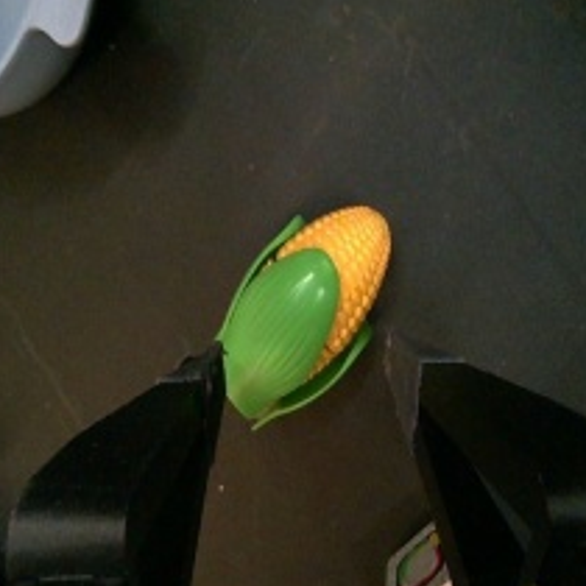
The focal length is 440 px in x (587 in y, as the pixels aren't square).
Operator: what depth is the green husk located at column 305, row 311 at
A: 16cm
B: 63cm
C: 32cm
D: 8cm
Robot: A
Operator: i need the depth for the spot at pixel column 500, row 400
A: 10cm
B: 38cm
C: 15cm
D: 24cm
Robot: A
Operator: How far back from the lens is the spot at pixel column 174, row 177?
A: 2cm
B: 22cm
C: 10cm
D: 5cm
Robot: B
